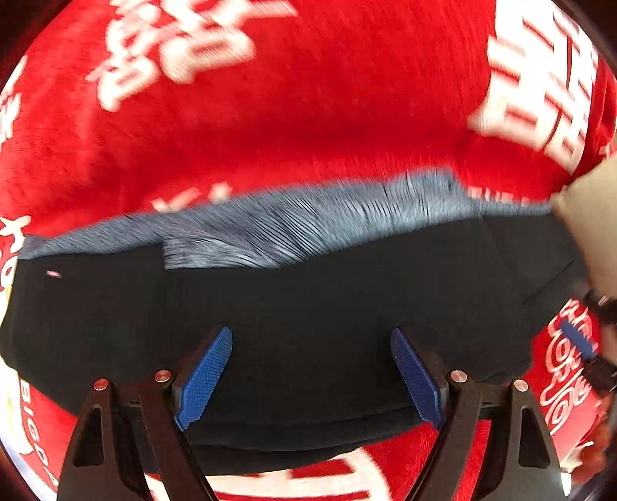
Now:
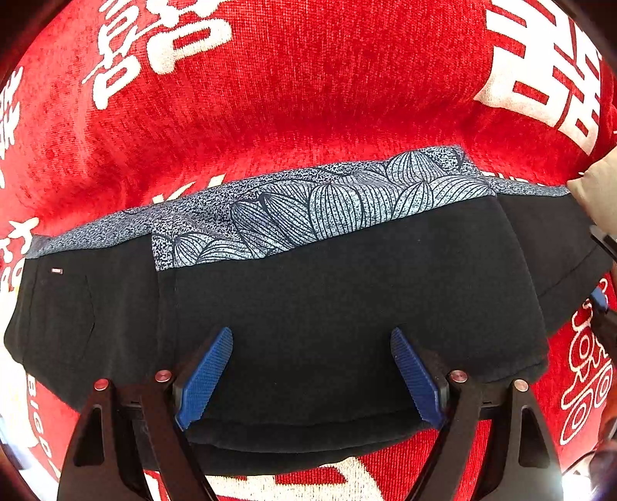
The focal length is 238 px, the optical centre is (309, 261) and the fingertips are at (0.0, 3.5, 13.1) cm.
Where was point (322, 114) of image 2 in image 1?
[327, 132]
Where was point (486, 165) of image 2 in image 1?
[476, 184]
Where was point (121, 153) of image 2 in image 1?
[124, 156]
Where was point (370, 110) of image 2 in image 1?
[372, 132]
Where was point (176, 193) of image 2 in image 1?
[178, 199]
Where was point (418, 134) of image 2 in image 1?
[414, 157]
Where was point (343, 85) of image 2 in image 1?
[349, 105]
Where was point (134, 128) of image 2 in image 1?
[141, 133]
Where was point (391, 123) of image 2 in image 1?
[390, 144]
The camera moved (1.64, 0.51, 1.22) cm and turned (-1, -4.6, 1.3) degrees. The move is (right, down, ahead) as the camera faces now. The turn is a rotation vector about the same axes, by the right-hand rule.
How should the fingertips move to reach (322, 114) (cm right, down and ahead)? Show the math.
Same point in image 1: (327, 132)
Lens distortion: noticeable, but triangulation still works here
Without the rotation = (327, 132) rotated by (1, 4.6, -1.3) degrees = (344, 125)
Disparity in x = 344 - 322 = 22 px
Pixels from centre = 344 - 309 = 35 px
Depth = (focal length * move right - pixels from centre * move ahead) / disparity = (238 * 1.64 - 35 * 1.22) / 22 = (390.32 - 42.7) / 22 = 347.62 / 22 = 15.8 cm
Right of the camera: about 1.0 cm
Down from the camera: about -11.3 cm
Offset = (right, down, depth) - fingertips = (1.0, -11.3, 15.8) - (0.0, 3.5, 13.1) = (1.0, -14.8, 2.7) cm
Between the fingers? no
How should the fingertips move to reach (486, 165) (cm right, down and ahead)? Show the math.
Same point in image 1: (476, 184)
Lens distortion: too large to triangulate
Depth: about 16.7 cm
Right of the camera: about 17.0 cm
Down from the camera: about -9.1 cm
Offset = (right, down, depth) - fingertips = (17.0, -9.1, 16.7) - (0.0, 3.5, 13.1) = (17.0, -12.6, 3.6) cm
Between the fingers? no
